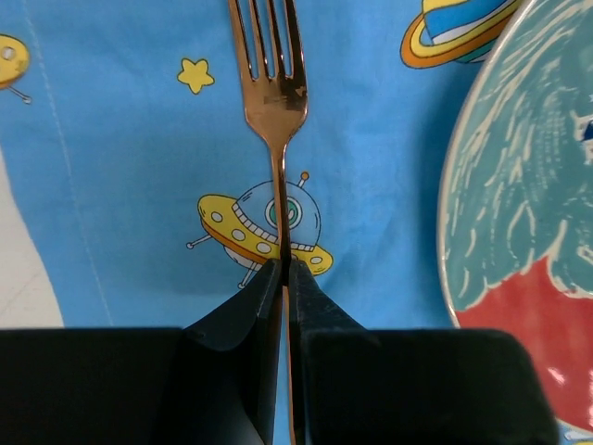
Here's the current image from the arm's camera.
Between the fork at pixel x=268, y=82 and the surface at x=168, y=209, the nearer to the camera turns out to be the fork at pixel x=268, y=82.
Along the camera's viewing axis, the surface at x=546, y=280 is 14.4cm out.
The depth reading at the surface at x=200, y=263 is 15.5cm.
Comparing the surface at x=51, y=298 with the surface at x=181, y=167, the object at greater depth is the surface at x=51, y=298.
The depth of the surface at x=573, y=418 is 15.3cm.
